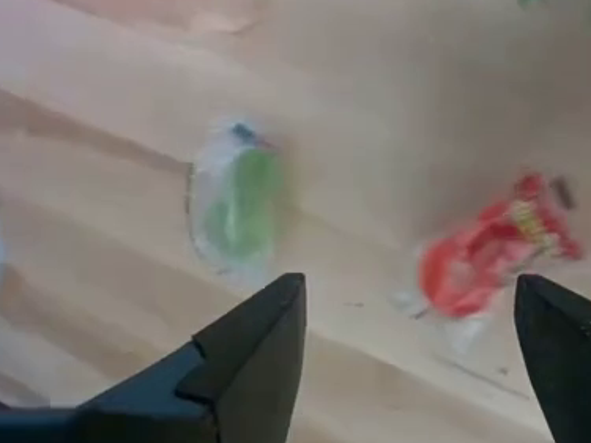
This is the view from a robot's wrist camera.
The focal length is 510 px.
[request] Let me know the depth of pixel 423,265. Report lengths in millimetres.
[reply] 173 mm.
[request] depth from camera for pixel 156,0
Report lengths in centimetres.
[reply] 19.4 cm.
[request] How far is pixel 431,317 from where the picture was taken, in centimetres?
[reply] 17.8 cm.
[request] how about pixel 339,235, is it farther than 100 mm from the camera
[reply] Yes.
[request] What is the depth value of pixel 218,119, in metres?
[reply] 0.197 m.
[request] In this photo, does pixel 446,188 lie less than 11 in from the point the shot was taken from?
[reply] Yes.
